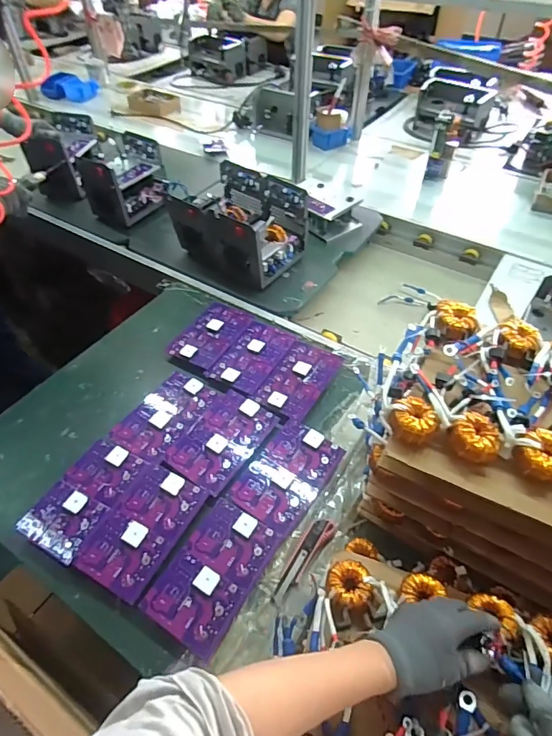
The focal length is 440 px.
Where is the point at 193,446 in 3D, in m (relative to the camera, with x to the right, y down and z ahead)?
(-0.153, 0.147, 0.825)

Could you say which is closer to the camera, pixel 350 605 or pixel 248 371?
pixel 350 605

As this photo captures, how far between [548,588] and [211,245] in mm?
985

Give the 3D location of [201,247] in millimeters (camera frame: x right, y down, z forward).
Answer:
(-201, -322, 1187)

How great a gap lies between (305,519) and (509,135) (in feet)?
5.83

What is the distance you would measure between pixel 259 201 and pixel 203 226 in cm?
24.8

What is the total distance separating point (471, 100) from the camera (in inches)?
66.13

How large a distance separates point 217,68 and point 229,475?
7.628ft

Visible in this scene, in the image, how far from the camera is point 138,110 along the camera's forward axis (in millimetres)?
2012

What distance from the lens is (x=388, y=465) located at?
24.83 inches

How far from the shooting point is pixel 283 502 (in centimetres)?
74.8

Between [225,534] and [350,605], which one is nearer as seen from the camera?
[350,605]

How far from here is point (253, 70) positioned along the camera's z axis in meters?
2.35

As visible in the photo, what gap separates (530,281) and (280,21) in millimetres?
2020

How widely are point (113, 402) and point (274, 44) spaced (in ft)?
7.48

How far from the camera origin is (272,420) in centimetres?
86.7

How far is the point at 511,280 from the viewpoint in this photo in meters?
1.18

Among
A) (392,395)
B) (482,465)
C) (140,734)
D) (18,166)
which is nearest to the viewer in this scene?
(140,734)

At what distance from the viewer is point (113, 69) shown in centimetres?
236.5

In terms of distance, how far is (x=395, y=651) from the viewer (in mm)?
472

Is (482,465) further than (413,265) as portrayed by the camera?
No

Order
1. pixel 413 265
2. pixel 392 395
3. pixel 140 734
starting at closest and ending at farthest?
pixel 140 734 < pixel 392 395 < pixel 413 265

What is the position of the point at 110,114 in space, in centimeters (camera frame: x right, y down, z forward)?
(-74.6, -114.4, 199.5)
